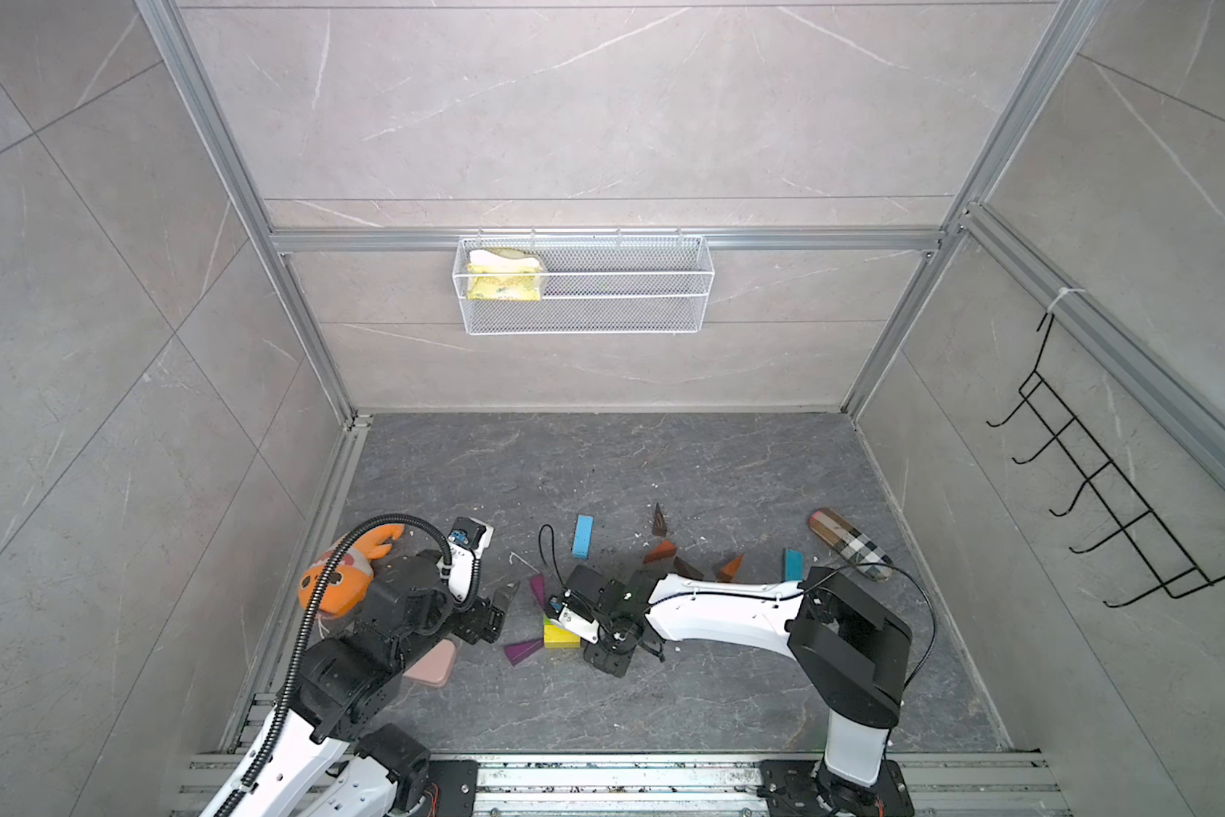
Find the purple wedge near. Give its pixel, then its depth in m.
(517, 652), 0.858 m
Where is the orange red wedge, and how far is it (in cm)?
(667, 549), 97.1 cm
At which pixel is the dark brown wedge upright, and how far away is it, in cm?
(660, 528), 100.4 cm
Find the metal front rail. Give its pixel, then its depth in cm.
(946, 789), 76.2 cm
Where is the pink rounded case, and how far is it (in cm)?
(436, 669), 83.9 cm
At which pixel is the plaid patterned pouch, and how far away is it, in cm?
(857, 550), 96.8 cm
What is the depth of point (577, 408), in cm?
125.5
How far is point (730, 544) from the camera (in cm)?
101.2
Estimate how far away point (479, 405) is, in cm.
126.1
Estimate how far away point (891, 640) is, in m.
0.496
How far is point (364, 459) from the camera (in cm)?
115.5
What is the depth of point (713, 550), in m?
0.998
